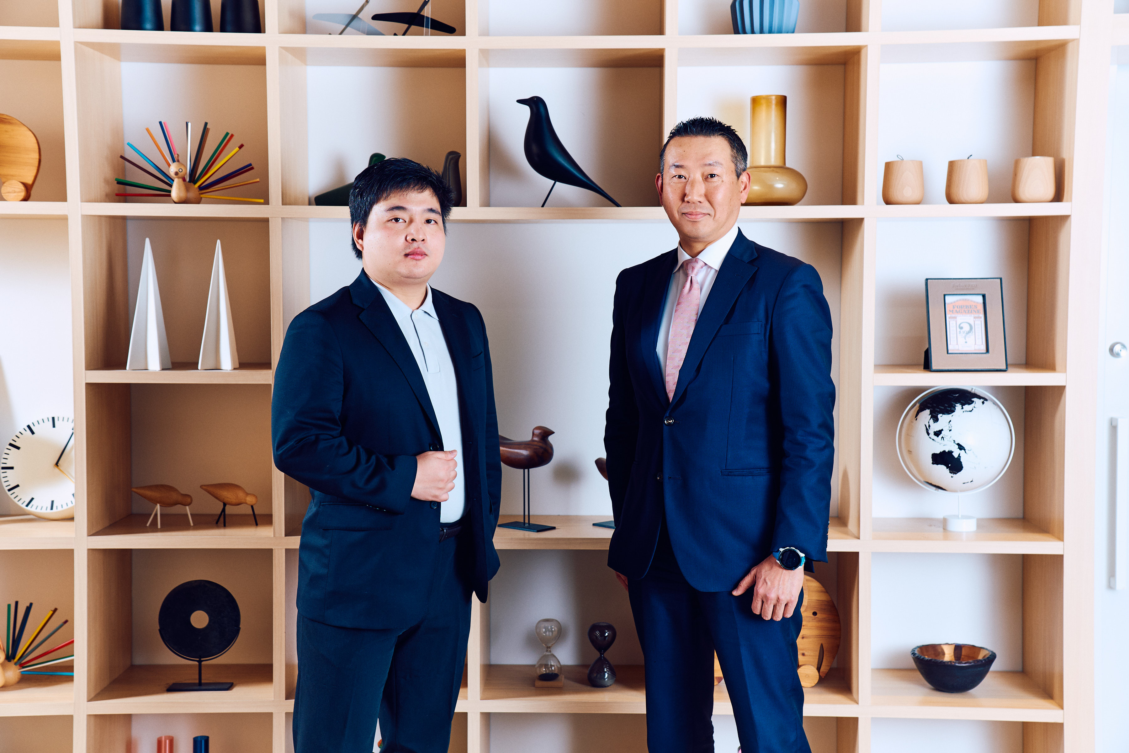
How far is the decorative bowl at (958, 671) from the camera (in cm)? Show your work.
Edges: (911, 655), (996, 655)
Physical size ≈ 21.7 cm
Size in pixels = 996 - 911 = 85 px
Focal length ≈ 1570 px
Depth = focal length · physical size / size in pixels = 1570 · 21.7 / 85 = 400.8 cm
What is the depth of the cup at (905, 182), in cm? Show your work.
Edges: (901, 159), (901, 204)
Physical size ≈ 11.2 cm
Size in pixels = 204 - 159 = 45 px
Depth = focal length · physical size / size in pixels = 1570 · 11.2 / 45 = 390.8 cm
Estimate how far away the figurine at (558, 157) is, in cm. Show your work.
Edges: (534, 96), (615, 206)
Physical size ≈ 33.8 cm
Size in pixels = √((615 - 534)² + (206 - 96)²) = 137 px
Depth = focal length · physical size / size in pixels = 1570 · 33.8 / 137 = 387.3 cm
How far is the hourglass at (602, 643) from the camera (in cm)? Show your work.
Edges: (601, 621), (601, 687)
Physical size ≈ 17.0 cm
Size in pixels = 687 - 621 = 66 px
Depth = focal length · physical size / size in pixels = 1570 · 17.0 / 66 = 404.4 cm
